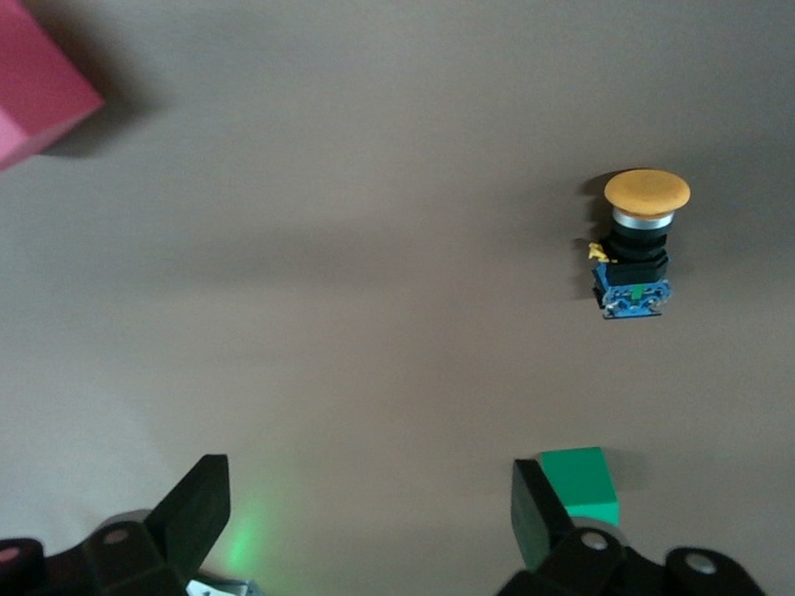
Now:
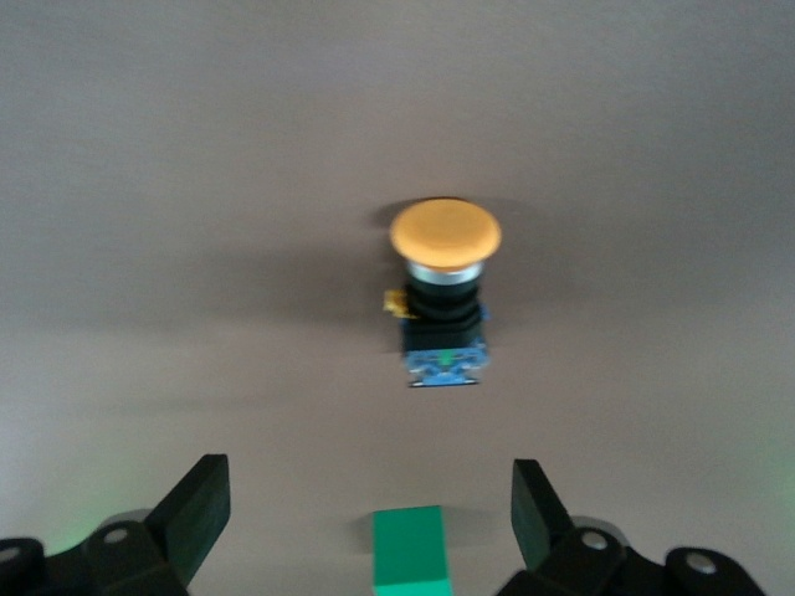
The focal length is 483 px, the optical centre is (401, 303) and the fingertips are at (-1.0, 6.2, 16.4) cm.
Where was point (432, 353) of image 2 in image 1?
[627, 288]
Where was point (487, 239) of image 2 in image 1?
[683, 192]
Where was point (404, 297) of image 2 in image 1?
[603, 248]
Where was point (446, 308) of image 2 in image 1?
[643, 249]
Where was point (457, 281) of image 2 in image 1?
[655, 226]
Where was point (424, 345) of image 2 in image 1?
[620, 282]
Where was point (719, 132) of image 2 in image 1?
out of view
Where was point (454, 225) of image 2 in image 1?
[654, 185]
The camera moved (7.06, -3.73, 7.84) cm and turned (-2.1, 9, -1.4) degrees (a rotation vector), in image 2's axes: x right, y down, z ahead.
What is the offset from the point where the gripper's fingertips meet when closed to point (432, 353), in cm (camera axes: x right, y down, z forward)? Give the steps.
Same point in image 1: (627, 288)
Lens distortion: small
With the camera's turn undone = (627, 288) rotated by (2.1, -9, 1.4) degrees = (541, 276)
Parallax in x = 541 − 432 = 109 px
Pixels from centre = 541 − 401 = 140 px
Depth = (focal length × move right − pixels from centre × move ahead) / parallax = (483 × 7.06 − 140 × 7.84) / 109 = (3409.98 − 1097.6) / 109 = 2312.38 / 109 = 21.2 cm
Right of the camera = (x − centre x) × depth / focal length = (432 − 401) × 21.2 / 483 = 1.4 cm
Down from the camera = (y − centre y) × depth / focal length = (353 − 303) × 21.2 / 483 = 2.2 cm
Offset = (right, down, depth) − fingertips = (1.4, 2.2, 21.2) − (-1.0, 6.2, 16.4) = (2.4, -4.0, 4.8) cm
Between the fingers? no
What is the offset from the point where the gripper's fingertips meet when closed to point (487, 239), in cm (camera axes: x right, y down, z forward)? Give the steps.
Same point in image 1: (683, 192)
Lens distortion: small
With the camera's turn undone = (683, 192) rotated by (2.1, -9, 1.4) degrees = (594, 188)
Parallax in x = 594 − 487 = 107 px
Pixels from centre = 594 − 401 = 193 px
Depth = (focal length × move right − pixels from centre × move ahead) / parallax = (483 × 7.06 − 193 × 7.84) / 107 = (3409.98 − 1513.12) / 107 = 1896.86 / 107 = 17.7 cm
Right of the camera = (x − centre x) × depth / focal length = (487 − 401) × 17.7 / 483 = 3.2 cm
Down from the camera = (y − centre y) × depth / focal length = (239 − 303) × 17.7 / 483 = -2.3 cm
Offset = (right, down, depth) − fingertips = (3.2, -2.3, 17.7) − (-1.0, 6.2, 16.4) = (4.2, -8.5, 1.3) cm
Between the fingers? no
